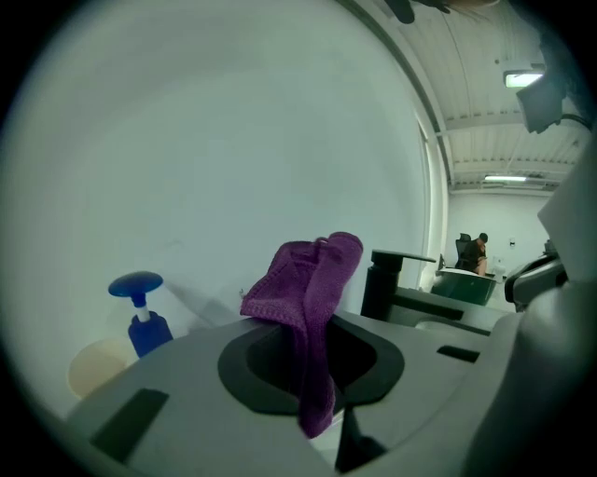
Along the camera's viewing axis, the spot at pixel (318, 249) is 3.9 in out.
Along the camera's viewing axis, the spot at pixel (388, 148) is 12.2 in out.
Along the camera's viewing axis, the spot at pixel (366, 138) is 9.7 in out.
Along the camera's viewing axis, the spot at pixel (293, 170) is 6.4 in out.
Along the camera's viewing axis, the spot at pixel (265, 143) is 5.5 in out.
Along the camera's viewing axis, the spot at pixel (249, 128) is 5.0 in out.
